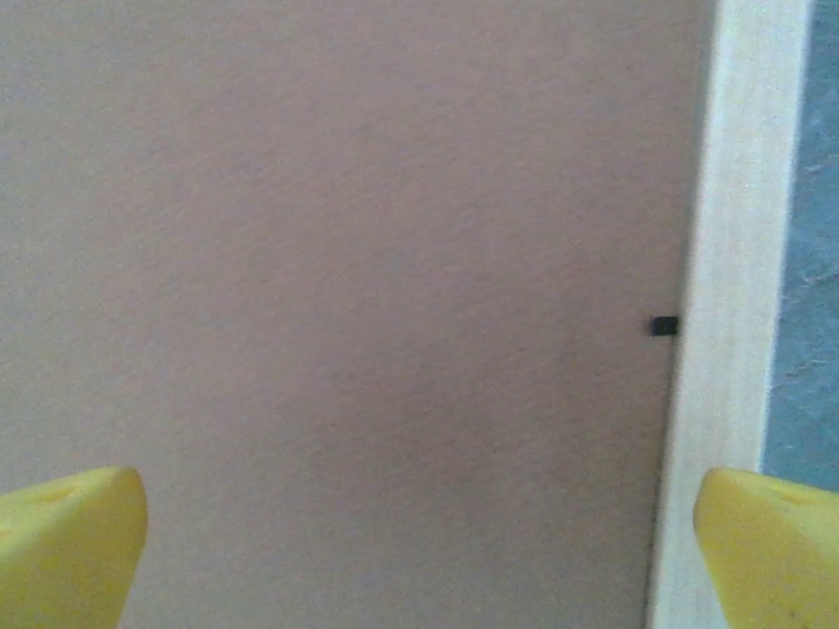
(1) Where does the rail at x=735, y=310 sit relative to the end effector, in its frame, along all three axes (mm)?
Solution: Expressed in the hand's own frame, the displacement to the rail at x=735, y=310 is 77 millimetres right, 10 millimetres up and 49 millimetres forward.
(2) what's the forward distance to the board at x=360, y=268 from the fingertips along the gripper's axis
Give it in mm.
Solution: Moving straight along its axis, the tool tip reaches the level of the board at x=360, y=268 after 74 millimetres.
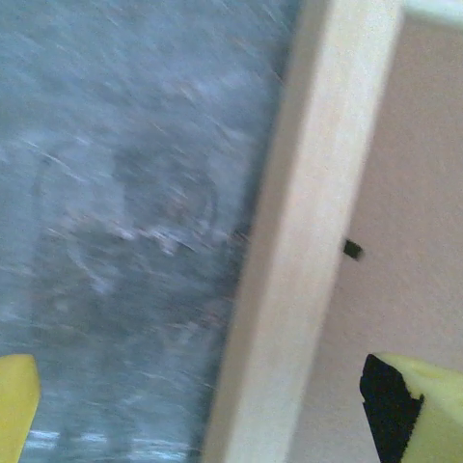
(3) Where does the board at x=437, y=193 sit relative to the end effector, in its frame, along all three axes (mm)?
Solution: Expressed in the hand's own frame, the displacement to the board at x=437, y=193 is 81 millimetres right, 29 millimetres up and 52 millimetres forward.
